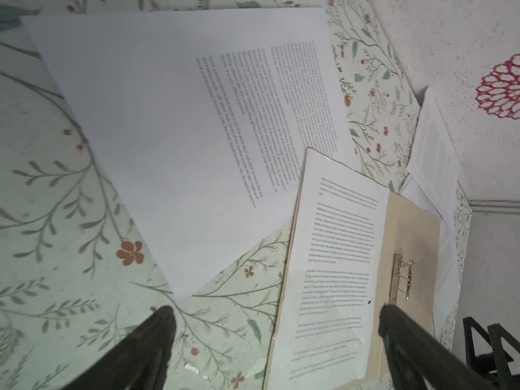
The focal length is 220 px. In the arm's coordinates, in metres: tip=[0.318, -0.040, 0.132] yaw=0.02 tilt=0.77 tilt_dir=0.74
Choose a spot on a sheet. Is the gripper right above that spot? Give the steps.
Sheet: at (202, 96)
Spot straight below the gripper: (195, 255)
Error right in the picture ~ 0.006 m
Error up in the picture ~ 0.135 m
Picture right, in the arm's axes = (cos(yaw), sin(yaw)) = (cos(0.02), sin(0.02)) = (1.000, 0.020)
Picture up, in the arm's axes = (-sin(yaw), cos(yaw)) = (-0.020, 1.000)
Move = error right * picture right + error up * picture up = 0.006 * (1.000, 0.020) + 0.135 * (-0.020, 1.000) = (0.003, 0.135) m
New position = tip + move = (0.318, -0.040) + (0.003, 0.135) = (0.321, 0.095) m
Distance to move = sqrt(0.003**2 + 0.135**2) = 0.135 m
Lined up (within 0.02 m)? 0.135 >= 0.02, so no
